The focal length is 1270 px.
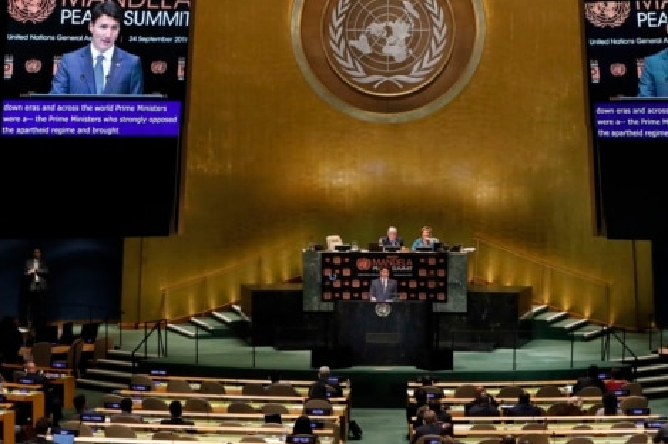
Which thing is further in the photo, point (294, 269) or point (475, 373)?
point (294, 269)

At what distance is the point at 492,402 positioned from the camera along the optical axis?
15.7 m

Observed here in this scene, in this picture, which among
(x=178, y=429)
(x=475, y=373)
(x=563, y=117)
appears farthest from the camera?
(x=563, y=117)

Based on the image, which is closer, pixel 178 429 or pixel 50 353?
pixel 178 429

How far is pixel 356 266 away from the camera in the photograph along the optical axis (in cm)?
2184

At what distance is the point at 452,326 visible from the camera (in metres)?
22.1

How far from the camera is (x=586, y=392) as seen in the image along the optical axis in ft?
54.8

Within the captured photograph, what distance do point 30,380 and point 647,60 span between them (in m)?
11.0

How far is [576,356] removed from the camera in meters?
21.4

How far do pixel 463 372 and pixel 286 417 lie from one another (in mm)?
5186

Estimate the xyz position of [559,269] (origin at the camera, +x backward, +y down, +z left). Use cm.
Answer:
(-2462, 93, -440)

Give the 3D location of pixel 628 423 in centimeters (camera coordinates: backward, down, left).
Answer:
(-1448, 232, -339)

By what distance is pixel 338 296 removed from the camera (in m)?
21.8

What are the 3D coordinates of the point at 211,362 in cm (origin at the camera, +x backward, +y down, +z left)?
(-2063, 227, 198)

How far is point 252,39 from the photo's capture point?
25.1 m

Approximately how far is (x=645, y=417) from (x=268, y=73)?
12.5m

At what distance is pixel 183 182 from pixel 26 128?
2884mm

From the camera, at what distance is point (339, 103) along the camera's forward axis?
2529 centimetres

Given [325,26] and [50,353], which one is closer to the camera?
[50,353]

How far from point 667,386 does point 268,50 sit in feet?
33.5

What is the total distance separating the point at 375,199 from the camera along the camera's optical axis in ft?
83.2

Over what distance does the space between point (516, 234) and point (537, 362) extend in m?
4.78

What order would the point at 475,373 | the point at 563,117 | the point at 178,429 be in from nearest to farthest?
the point at 178,429 < the point at 475,373 < the point at 563,117
